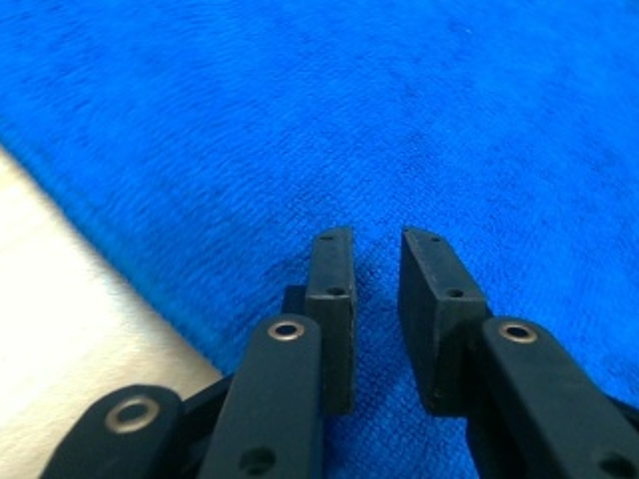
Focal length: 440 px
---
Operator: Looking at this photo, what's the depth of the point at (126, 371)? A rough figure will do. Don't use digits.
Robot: Eleven centimetres
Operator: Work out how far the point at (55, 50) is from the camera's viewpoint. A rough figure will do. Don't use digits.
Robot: Thirteen centimetres
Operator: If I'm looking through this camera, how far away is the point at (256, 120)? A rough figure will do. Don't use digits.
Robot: Fourteen centimetres
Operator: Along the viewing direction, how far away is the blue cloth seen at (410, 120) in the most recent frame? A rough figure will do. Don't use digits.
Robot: Sixteen centimetres
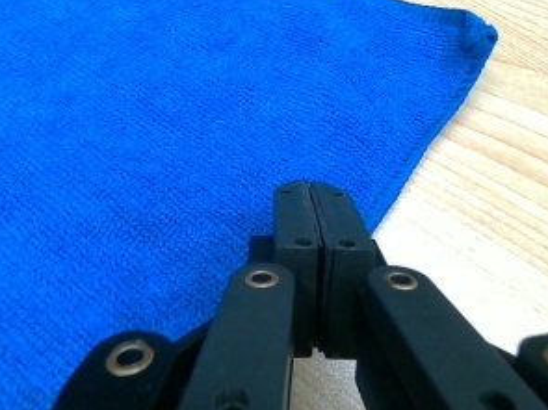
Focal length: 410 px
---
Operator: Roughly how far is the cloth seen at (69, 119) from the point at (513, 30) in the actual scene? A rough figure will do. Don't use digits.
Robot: Eighteen centimetres
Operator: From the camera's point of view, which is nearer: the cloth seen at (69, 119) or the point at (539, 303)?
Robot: The point at (539, 303)
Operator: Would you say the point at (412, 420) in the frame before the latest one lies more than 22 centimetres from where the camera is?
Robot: No
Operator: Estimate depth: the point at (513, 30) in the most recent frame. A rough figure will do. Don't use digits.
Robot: Seventeen centimetres
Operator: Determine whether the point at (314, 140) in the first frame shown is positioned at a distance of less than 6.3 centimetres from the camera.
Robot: No
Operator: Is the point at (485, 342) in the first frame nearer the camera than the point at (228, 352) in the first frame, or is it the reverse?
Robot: The point at (485, 342) in the first frame
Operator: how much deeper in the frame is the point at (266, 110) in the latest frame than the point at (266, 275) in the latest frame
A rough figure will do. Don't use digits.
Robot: Seven centimetres
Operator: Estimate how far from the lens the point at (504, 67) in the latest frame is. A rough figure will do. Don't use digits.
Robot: Sixteen centimetres
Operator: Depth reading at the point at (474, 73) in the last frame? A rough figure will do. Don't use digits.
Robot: Fifteen centimetres
